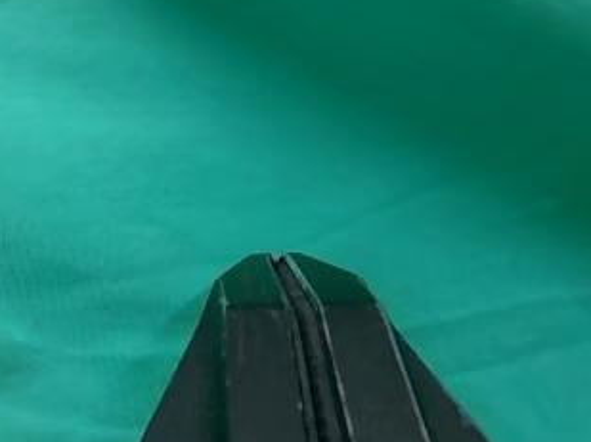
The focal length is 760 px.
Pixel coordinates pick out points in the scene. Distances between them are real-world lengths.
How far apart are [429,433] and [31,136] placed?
2.92 inches

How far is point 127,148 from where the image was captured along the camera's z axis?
11.1cm

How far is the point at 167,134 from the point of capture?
0.112m

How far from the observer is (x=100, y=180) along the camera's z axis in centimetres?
10.8

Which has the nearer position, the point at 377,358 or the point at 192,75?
the point at 377,358

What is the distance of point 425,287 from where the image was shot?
0.099 m

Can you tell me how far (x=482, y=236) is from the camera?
101 mm

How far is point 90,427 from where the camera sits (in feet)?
0.273

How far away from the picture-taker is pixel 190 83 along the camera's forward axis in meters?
0.117

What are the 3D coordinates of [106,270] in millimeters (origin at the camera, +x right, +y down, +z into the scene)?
(-25, 7, 99)

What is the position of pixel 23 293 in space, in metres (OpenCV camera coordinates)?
(-0.036, 0.010, 0.095)

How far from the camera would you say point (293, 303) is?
0.248 feet

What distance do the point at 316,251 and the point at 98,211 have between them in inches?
1.24

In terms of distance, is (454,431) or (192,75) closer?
(454,431)

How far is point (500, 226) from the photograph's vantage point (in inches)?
3.99

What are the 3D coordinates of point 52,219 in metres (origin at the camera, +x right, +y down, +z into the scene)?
(-0.034, 0.000, 0.103)

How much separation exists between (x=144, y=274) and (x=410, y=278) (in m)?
0.035

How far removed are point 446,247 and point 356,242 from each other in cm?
1.1

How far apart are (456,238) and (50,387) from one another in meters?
0.055

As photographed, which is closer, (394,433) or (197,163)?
(394,433)
